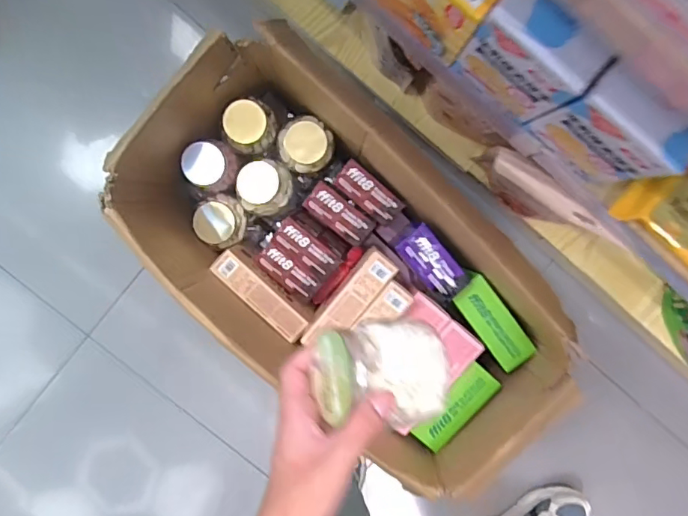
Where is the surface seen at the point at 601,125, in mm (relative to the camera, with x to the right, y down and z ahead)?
(205, -105, 422)

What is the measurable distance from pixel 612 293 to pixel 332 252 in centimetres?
51.2

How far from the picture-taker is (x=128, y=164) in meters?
0.646

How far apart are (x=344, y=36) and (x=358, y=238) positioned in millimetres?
347

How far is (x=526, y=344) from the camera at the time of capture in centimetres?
74.3

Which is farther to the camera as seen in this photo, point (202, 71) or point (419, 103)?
point (419, 103)

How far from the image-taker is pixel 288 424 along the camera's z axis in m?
0.393

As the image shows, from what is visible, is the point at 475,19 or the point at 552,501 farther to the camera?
the point at 552,501

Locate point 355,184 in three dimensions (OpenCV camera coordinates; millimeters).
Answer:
(16, -107, 779)

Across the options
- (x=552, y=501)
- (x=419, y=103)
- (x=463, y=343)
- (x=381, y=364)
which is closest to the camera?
(x=381, y=364)

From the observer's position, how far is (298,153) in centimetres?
78.7

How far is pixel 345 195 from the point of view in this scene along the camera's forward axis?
0.796 metres

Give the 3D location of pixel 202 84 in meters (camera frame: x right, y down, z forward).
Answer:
(-0.179, -0.220, 0.685)

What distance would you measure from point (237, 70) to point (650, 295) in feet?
2.523

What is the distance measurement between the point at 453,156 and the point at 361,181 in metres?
0.208

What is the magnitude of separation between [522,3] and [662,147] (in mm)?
151

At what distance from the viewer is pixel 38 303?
247.2 centimetres

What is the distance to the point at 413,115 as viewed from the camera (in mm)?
891

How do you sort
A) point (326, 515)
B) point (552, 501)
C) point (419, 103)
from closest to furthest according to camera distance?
point (326, 515)
point (419, 103)
point (552, 501)

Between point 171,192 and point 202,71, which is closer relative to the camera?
point 202,71

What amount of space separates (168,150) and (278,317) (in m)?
0.276

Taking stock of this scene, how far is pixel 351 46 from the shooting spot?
88.3cm

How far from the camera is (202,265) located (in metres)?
0.775
